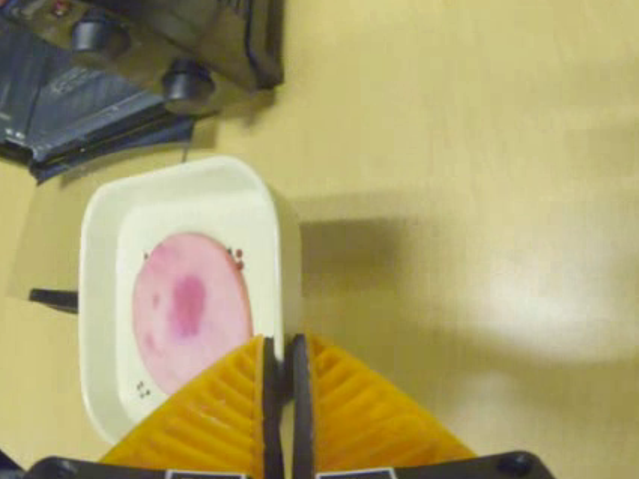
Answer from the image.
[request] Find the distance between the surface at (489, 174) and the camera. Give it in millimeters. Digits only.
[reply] 247
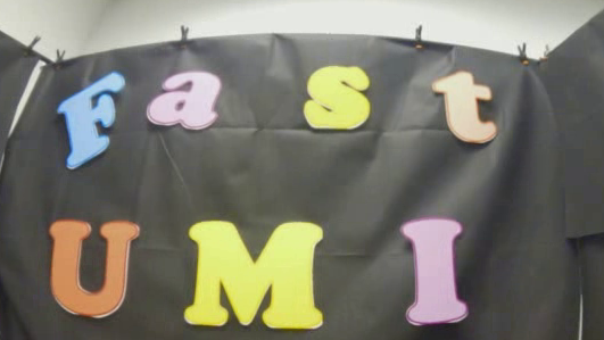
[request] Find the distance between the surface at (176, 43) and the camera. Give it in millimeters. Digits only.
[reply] 1183
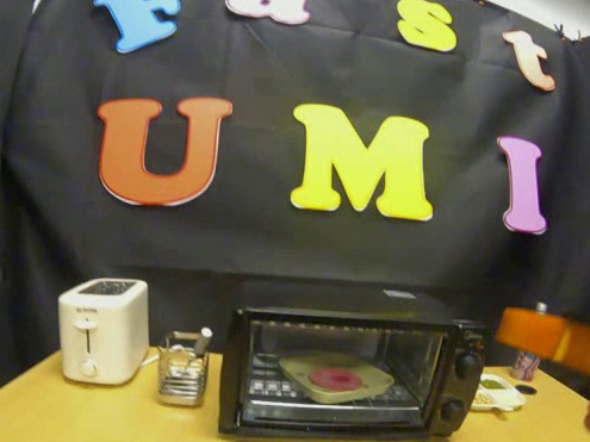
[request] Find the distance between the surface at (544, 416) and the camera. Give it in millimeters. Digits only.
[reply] 459
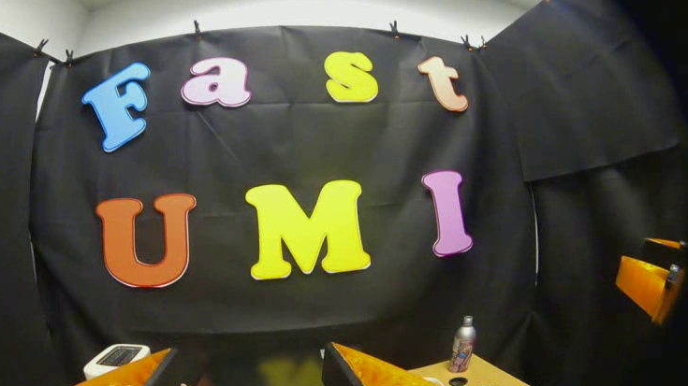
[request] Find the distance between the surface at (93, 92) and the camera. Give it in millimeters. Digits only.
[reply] 686
